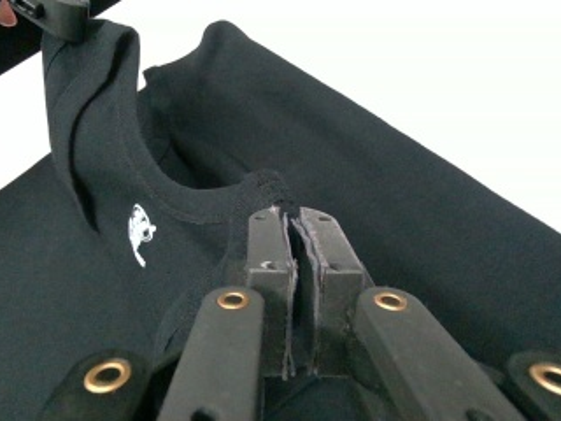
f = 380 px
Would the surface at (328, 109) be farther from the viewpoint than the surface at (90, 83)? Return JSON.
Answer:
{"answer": true}
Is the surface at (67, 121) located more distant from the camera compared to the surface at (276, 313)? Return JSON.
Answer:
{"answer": true}
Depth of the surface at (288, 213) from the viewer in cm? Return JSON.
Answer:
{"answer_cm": 11.8}
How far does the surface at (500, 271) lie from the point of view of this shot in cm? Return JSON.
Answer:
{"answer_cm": 19.1}
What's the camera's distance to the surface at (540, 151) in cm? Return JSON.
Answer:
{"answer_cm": 22.8}
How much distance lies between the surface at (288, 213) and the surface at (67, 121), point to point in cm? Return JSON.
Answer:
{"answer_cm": 16.4}
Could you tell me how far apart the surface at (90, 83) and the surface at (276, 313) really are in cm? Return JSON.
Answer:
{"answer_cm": 18.3}
